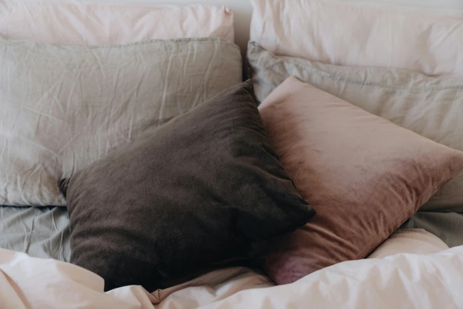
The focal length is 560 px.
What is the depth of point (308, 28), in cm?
142.7
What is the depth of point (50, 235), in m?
1.236
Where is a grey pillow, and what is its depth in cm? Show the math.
Location: (183, 196)
Endpoints: (71, 246), (275, 157)
Span in the image = √((275 − 71)² + (246 − 157)²) = 223 px
True span ≈ 43.0 cm
Depth = focal length × true span ÷ span in the image = 560 × 43.0 ÷ 223 = 108.0 cm
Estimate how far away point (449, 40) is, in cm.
138.0
